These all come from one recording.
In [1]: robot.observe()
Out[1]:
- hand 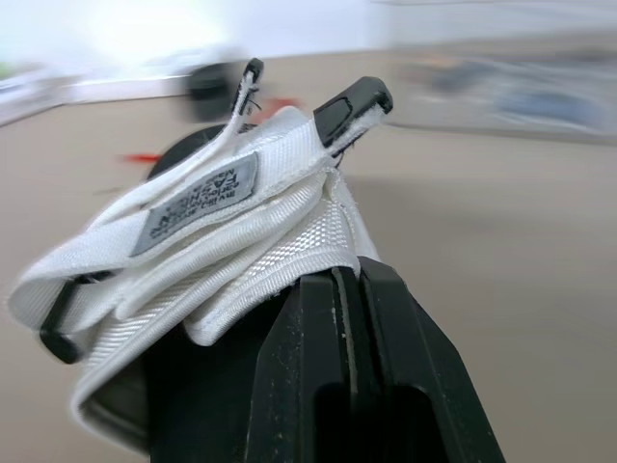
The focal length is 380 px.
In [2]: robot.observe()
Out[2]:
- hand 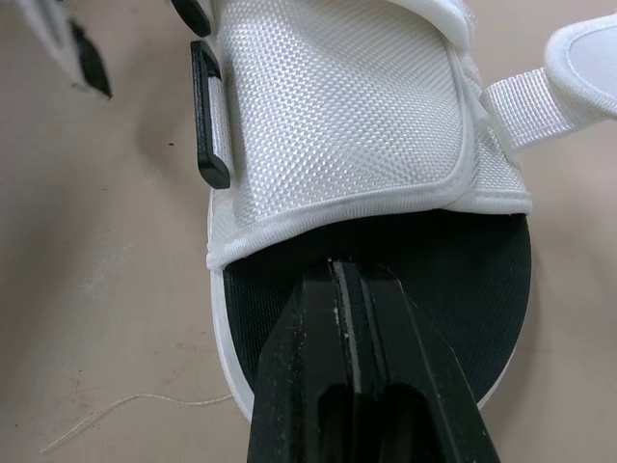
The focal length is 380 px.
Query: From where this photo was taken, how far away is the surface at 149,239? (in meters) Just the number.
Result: 0.132
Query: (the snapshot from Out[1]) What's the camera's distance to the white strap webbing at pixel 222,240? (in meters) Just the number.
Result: 0.095
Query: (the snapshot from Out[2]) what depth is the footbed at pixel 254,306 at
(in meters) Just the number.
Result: 0.102
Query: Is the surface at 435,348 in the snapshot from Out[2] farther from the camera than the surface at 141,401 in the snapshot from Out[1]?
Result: no
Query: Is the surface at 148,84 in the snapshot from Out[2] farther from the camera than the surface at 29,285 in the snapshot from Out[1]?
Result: yes
